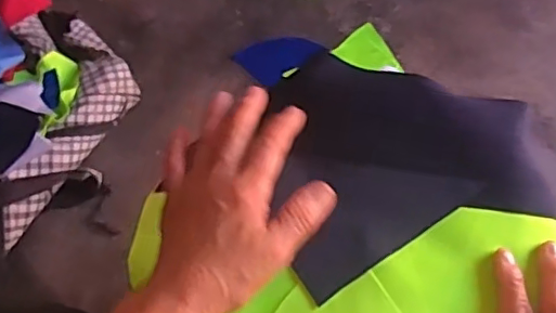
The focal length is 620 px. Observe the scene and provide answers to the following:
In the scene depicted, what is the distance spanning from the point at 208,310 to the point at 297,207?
0.267ft

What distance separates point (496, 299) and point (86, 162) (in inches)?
27.47

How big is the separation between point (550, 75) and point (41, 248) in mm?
836

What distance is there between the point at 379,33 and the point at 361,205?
2.233 feet

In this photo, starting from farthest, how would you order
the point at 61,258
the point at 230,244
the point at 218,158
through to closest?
the point at 61,258 → the point at 218,158 → the point at 230,244

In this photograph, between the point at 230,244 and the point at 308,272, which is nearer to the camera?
the point at 230,244

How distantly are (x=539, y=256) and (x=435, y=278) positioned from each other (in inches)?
2.93

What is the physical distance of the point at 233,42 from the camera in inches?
41.89

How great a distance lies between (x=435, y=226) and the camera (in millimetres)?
442

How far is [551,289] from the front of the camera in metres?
0.41

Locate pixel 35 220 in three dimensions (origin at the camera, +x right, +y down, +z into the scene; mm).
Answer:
(-346, 90, 915)

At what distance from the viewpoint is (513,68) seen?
101.2 centimetres

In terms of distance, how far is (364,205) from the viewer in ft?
1.44

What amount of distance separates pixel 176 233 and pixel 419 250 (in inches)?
6.71

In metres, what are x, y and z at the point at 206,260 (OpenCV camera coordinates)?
(-0.040, 0.059, 0.362)

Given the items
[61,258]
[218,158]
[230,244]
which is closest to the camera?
[230,244]

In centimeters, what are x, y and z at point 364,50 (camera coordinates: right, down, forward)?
(14.6, -17.8, 102.6)

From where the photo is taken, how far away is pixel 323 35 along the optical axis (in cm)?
105.1

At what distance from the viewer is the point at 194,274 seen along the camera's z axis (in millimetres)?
358

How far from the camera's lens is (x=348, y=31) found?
1.06m

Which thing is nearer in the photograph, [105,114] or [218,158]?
[218,158]

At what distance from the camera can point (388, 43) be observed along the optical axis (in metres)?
1.05

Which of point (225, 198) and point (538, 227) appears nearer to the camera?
point (225, 198)
